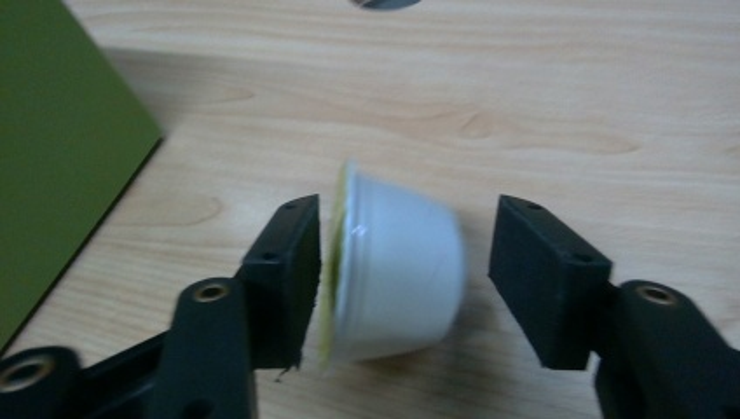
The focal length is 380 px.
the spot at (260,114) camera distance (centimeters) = 17.4
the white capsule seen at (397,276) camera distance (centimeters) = 7.8
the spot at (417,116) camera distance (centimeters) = 16.1
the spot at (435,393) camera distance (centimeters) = 10.2
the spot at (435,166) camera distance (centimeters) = 14.5
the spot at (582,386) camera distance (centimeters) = 9.9
